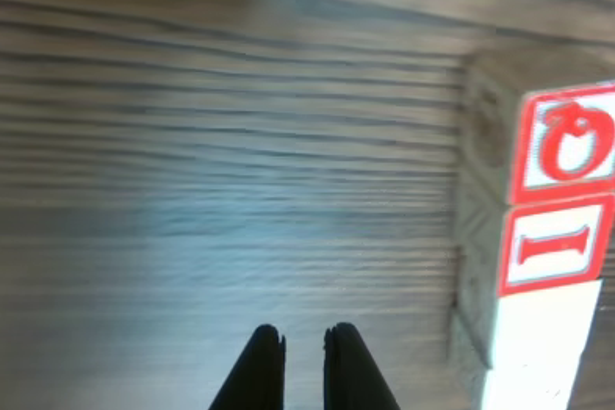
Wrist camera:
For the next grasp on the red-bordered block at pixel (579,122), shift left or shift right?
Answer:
Right.
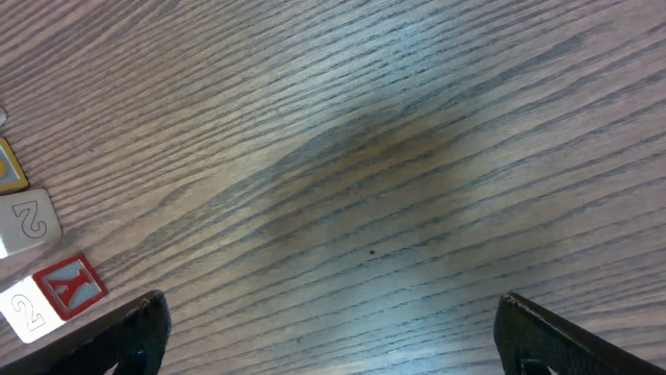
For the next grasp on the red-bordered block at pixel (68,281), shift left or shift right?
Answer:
Left.
